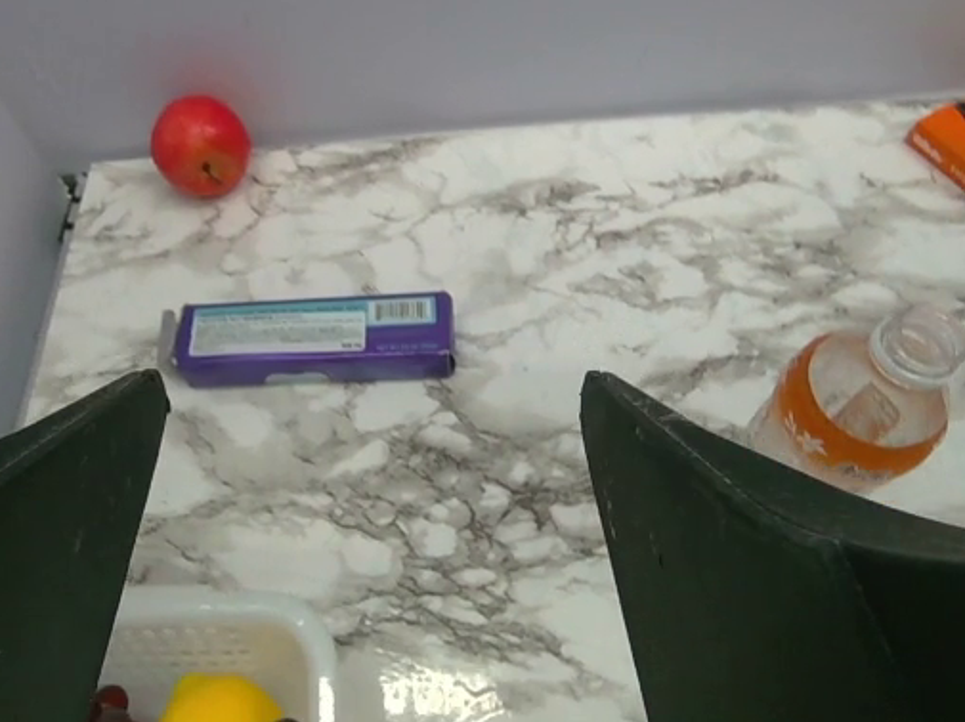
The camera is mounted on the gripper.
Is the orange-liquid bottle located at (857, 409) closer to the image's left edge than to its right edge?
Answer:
No.
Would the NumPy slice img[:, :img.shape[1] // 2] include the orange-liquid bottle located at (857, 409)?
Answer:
No.
